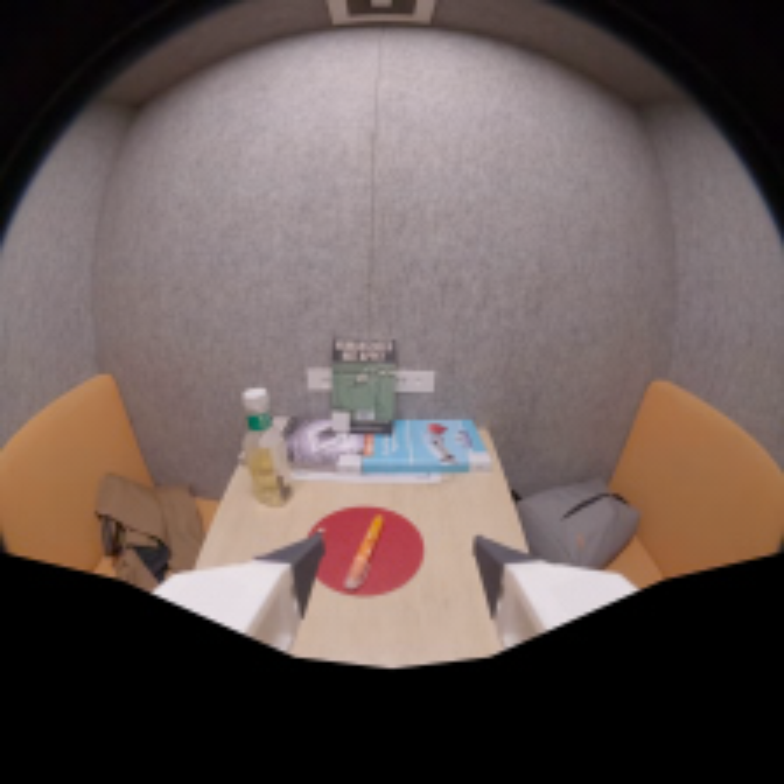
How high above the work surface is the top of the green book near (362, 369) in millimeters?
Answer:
210 mm
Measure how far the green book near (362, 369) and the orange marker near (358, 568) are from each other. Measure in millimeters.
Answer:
416 mm
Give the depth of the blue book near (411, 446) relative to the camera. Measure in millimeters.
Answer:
633 mm
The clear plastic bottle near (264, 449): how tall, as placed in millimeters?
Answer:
200 mm
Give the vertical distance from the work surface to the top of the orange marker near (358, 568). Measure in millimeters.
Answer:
20 mm
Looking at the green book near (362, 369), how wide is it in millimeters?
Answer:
130 mm
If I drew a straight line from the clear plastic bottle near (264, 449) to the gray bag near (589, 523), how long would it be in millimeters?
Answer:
709 mm
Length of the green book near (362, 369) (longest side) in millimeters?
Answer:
199 mm
